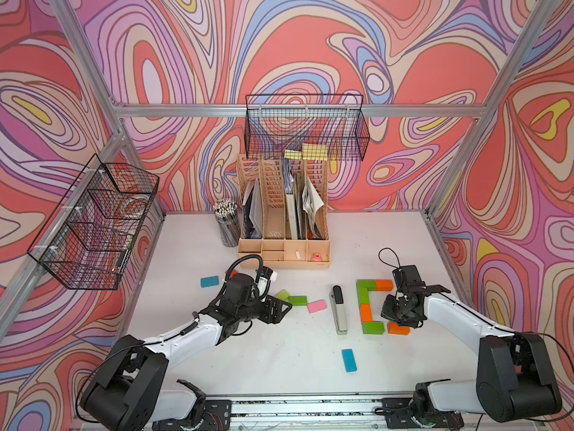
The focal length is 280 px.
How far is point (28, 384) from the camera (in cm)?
61.8
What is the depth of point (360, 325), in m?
0.915
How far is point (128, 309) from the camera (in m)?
1.000
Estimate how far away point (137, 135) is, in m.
0.986
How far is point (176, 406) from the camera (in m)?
0.585
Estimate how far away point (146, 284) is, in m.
1.018
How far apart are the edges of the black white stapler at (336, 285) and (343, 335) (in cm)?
15.6
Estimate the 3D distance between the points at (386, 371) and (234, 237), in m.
0.672
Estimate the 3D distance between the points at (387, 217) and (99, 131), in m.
1.107
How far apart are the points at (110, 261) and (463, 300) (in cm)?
113.1
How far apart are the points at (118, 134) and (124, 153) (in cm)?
7.7
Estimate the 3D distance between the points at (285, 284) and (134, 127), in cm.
74.7
